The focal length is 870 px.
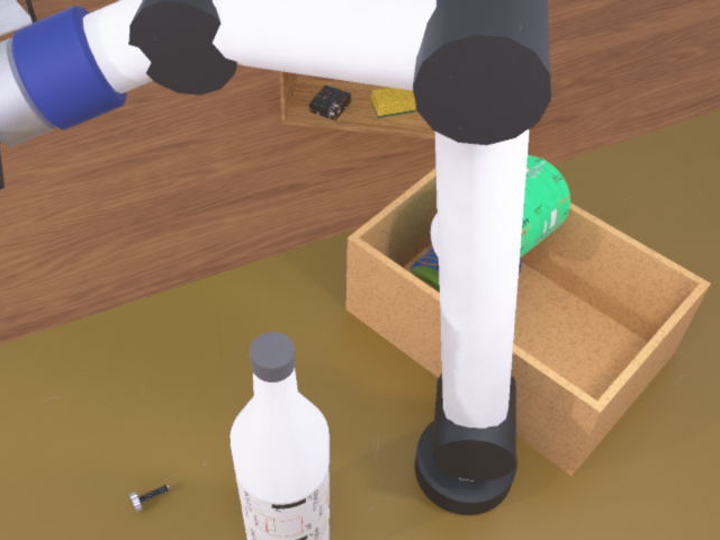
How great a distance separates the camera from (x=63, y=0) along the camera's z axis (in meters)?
2.44

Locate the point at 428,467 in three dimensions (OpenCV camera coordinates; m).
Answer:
(0.064, 0.186, 0.825)

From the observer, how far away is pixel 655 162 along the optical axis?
45.60 inches

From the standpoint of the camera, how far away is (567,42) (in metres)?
2.36

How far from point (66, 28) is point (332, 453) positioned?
19.17 inches

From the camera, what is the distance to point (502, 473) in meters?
0.78

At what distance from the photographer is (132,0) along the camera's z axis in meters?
0.57

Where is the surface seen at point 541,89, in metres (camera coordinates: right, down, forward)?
(0.095, -0.094, 0.460)

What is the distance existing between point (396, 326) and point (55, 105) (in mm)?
464

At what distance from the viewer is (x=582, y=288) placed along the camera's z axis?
0.99 meters

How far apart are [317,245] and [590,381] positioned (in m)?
0.35

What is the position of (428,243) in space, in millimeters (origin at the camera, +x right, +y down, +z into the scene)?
(81, -31, 1045)

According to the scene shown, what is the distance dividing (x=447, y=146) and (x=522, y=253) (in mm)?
362

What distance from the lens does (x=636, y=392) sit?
35.01 inches

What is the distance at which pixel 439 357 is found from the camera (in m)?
0.91

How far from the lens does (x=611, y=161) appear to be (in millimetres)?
1158

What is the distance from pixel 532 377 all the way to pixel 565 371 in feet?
0.46

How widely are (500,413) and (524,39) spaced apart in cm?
38.1
